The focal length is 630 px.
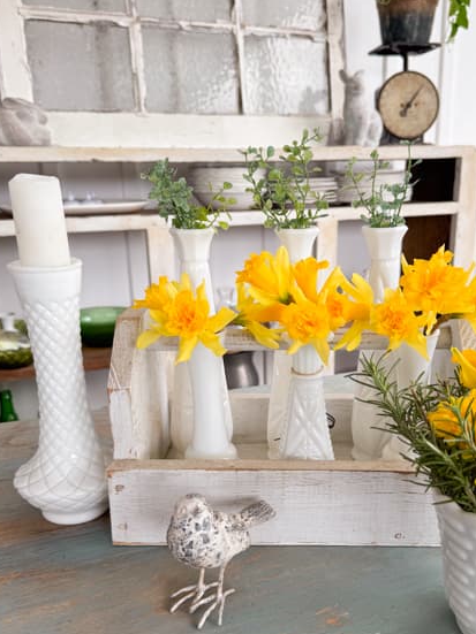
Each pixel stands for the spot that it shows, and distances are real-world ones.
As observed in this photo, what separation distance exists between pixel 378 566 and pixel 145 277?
5.44ft

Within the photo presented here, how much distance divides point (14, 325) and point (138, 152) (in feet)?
1.97

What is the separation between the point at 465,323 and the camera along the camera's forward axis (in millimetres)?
771

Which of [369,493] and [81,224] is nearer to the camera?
[369,493]

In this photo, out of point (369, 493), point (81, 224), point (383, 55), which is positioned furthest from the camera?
point (383, 55)

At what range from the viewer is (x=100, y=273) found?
210 centimetres

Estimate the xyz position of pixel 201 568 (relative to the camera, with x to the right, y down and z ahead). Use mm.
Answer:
(-35, 237, 578)

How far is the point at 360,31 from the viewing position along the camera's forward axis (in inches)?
87.3

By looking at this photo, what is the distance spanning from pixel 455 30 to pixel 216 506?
6.17ft

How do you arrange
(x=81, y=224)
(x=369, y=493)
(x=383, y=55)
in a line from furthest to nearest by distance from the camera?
1. (x=383, y=55)
2. (x=81, y=224)
3. (x=369, y=493)

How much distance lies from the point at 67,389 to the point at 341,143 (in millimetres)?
1568

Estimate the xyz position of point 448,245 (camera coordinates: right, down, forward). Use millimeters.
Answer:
(709, -239, 2101)

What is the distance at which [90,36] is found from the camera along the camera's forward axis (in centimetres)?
181

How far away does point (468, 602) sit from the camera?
0.49m

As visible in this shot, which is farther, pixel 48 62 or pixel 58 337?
pixel 48 62

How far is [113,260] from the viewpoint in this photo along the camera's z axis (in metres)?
2.11

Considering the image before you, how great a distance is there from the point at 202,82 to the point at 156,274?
60 centimetres

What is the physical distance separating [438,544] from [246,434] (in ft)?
1.03

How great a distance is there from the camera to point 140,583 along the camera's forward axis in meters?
0.61

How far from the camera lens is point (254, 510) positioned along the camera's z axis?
62 centimetres

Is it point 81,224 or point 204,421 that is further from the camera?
point 81,224

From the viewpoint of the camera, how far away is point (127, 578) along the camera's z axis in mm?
619

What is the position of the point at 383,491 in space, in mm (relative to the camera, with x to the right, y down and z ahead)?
(150, 181, 632)
